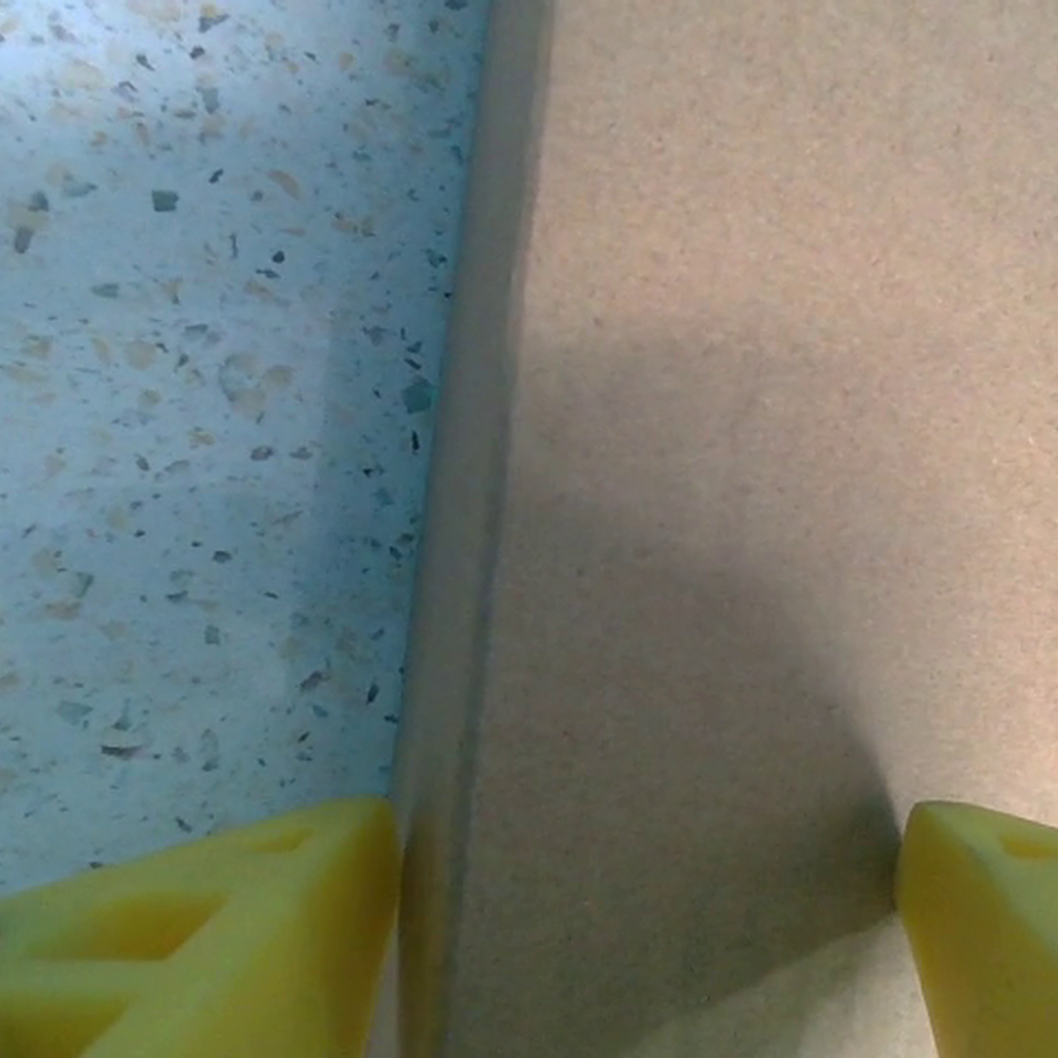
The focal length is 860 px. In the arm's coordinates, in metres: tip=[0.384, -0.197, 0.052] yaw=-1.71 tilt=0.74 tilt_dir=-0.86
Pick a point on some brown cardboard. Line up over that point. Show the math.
Brown cardboard: pixel (900, 474)
Going straight down, the gripper lands at: (650, 842)
Error right in the picture ≈ 0.028 m
Error up in the picture ≈ 0.041 m
Picture right, in the arm's axes = (cos(yaw), sin(yaw)) = (cos(-1.71), sin(-1.71)) = (-0.139, -0.990)
Picture up, in the arm's axes = (-sin(yaw), cos(yaw)) = (0.990, -0.139)
Move = error right × picture right + error up × picture up = 0.028 × (-0.139, -0.990) + 0.041 × (0.990, -0.139) = (0.037, -0.033) m
Target = tip + move = (0.384, -0.197) + (0.037, -0.033) = (0.421, -0.230) m
Length of the move = √(0.037² + (-0.033)²) = 0.050 m
Lined up before moving (within 0.02 m)? 0.050 ≥ 0.02, so no
